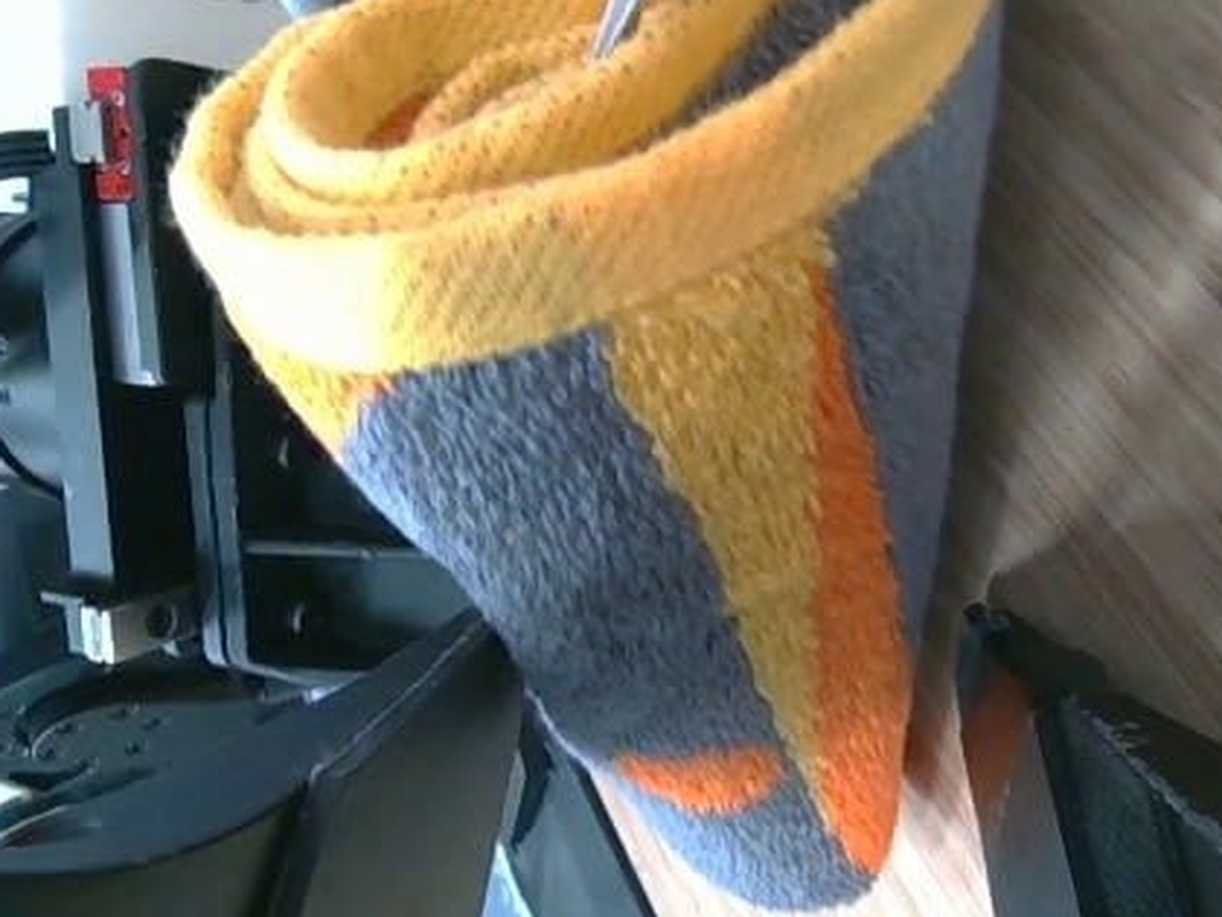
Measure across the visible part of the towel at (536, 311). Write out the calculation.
Physical size ≈ 6.9 cm
Opposite edges: (209, 271), (954, 363)
Size in the image = √((954 - 209)² + (363 - 271)²) = 751 px
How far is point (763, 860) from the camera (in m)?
0.150
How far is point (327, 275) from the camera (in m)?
0.089
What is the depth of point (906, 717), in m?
0.145
